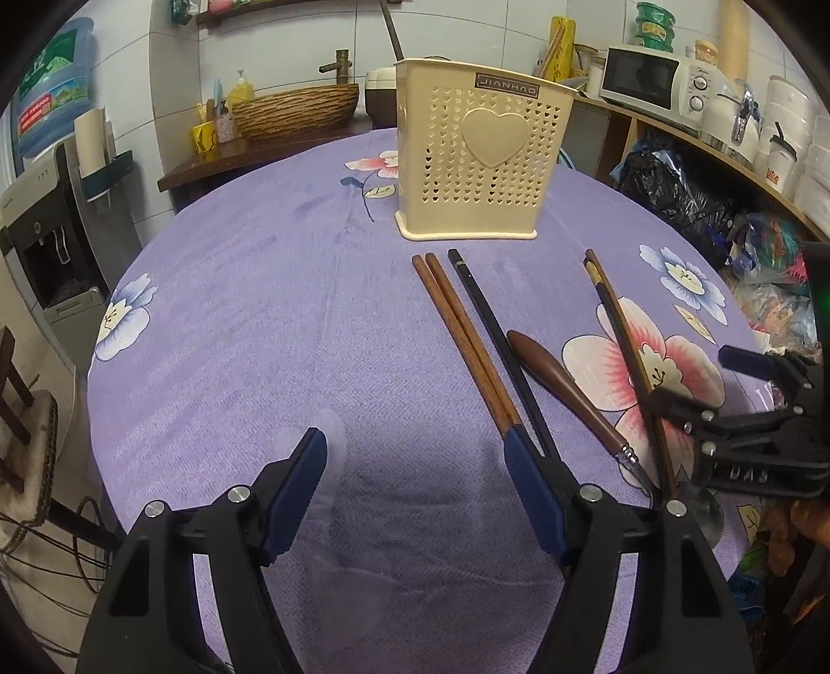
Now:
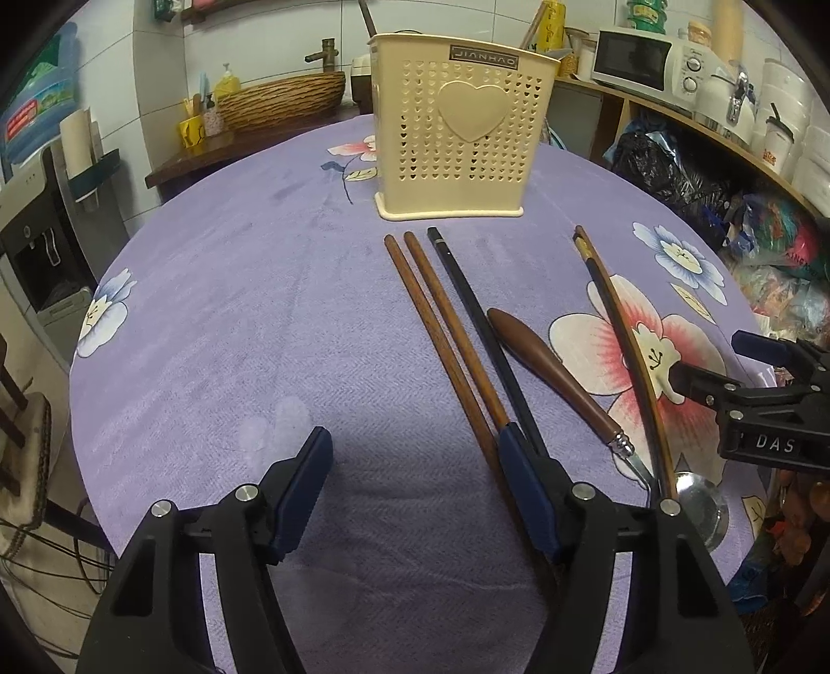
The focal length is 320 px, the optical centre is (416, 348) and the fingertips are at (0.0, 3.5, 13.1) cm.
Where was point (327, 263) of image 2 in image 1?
[354, 281]
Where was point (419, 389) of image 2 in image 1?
[447, 404]
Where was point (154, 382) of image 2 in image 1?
[183, 391]
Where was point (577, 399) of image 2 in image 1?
[588, 415]
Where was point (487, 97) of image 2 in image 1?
[509, 125]
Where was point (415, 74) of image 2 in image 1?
[442, 101]
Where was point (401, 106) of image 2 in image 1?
[427, 130]
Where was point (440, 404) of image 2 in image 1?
[466, 418]
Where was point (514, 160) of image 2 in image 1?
[531, 185]
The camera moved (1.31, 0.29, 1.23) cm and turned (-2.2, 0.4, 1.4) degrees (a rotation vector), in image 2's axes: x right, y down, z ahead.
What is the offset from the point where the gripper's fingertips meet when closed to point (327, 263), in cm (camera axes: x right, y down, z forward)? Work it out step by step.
In image 1: (354, 281)
Lens distortion: too large to triangulate
Depth by eye ≈ 20.4 cm
Right of the camera ≈ -6.0 cm
Down from the camera ≈ -5.7 cm
Offset = (right, down, depth) − fingertips = (-6.0, -5.7, 20.4) − (0.0, 3.5, 13.1) = (-6.0, -9.2, 7.3) cm
Would closing now pinch that exact spot? no
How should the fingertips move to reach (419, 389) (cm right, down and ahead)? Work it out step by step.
In image 1: (447, 404)
Lens distortion: small
With the camera's turn undone = (447, 404) rotated by (2.2, -0.4, -1.4) degrees = (446, 391)
Disparity in x = 446 − 419 = 27 px
Pixels from centre = 446 − 416 = 30 px
Depth = (focal length × move right − pixels from centre × move ahead) / disparity = (320 × 1.31 − 30 × 1.23) / 27 = (419.2 − 36.9) / 27 = 382.3 / 27 = 14.2 cm
Right of the camera = (x − centre x) × depth / focal length = (419 − 416) × 14.2 / 320 = 0.1 cm
Down from the camera = (y − centre y) × depth / focal length = (389 − 348) × 14.2 / 320 = 1.8 cm
Offset = (right, down, depth) − fingertips = (0.1, 1.8, 14.2) − (0.0, 3.5, 13.1) = (0.1, -1.7, 1.1) cm
Would closing now pinch that exact spot? maybe
